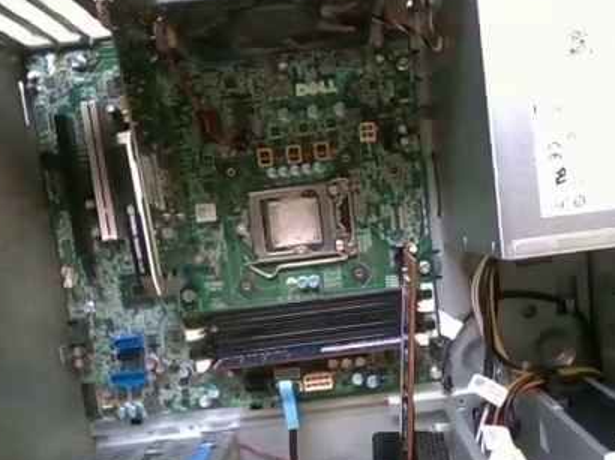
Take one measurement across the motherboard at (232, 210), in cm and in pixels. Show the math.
True size ≈ 24.5 cm
Edge pixels: (54, 231), (426, 189)
Apparent size = √((426 − 54)² + (231 − 189)²) = 374 px
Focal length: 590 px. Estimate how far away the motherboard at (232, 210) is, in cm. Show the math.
Distance = focal length × true size ÷ apparent size = 590 × 24.5 ÷ 374 = 38.6 cm
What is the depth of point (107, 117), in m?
0.374
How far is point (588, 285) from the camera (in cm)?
41.2
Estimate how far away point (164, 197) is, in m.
0.342
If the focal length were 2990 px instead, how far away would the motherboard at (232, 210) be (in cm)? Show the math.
Distance = focal length × true size ÷ apparent size = 2990 × 24.5 ÷ 374 = 195.9 cm
